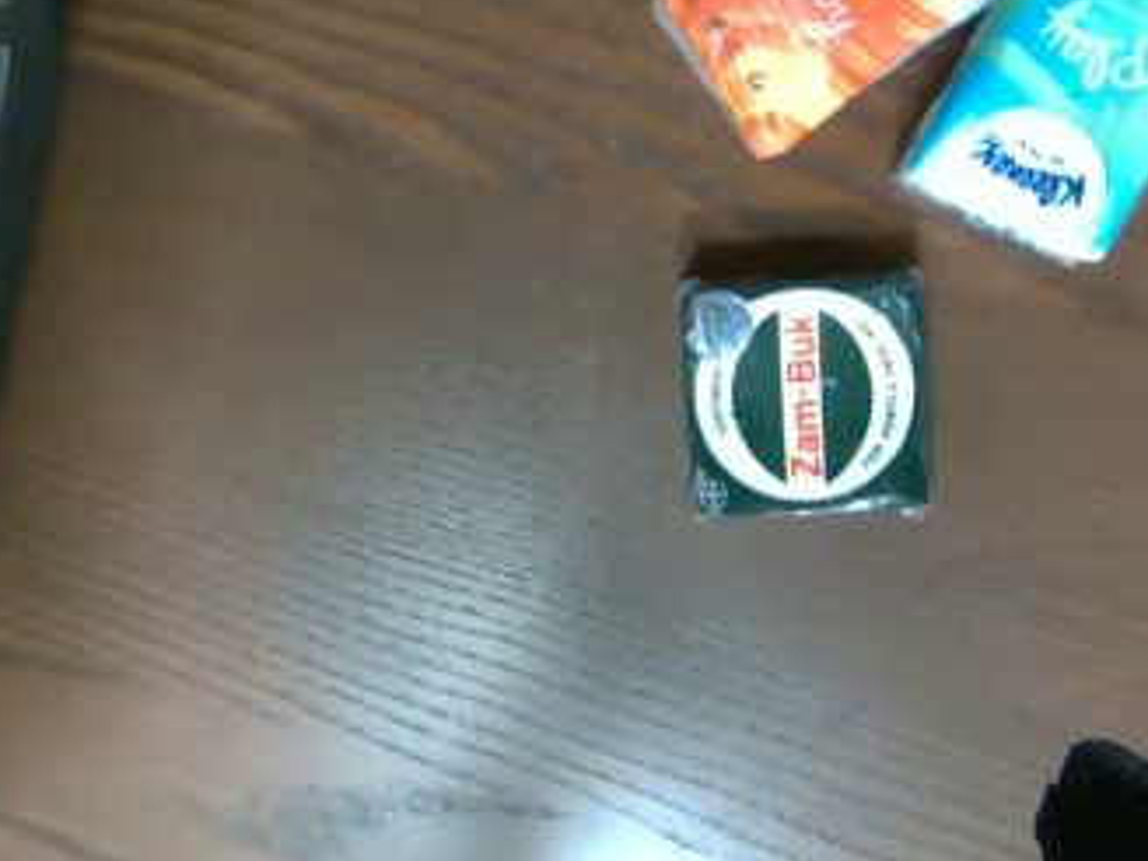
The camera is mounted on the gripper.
If you had to point to where the packet at <1118, 19> isn't, would you point left or right of centre?
left
Where would the small green Zam-Buk box at <806, 351> land, bottom or top, once the image is given a quarter-turn clockwise?
bottom
Is it true that the small green Zam-Buk box at <806, 351> is anywhere but the right half of the image?
no
